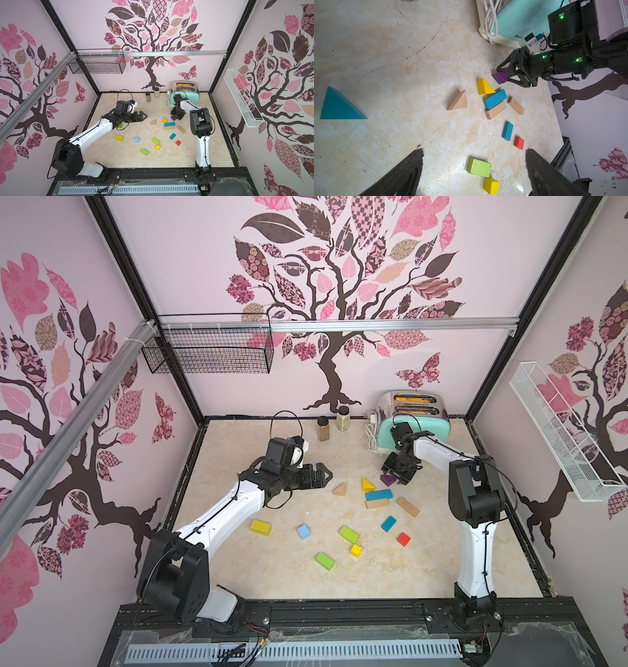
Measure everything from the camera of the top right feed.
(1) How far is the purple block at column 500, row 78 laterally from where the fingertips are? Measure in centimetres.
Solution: right 9.0 centimetres
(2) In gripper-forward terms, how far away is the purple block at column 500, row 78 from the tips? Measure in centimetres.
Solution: 27.0 centimetres
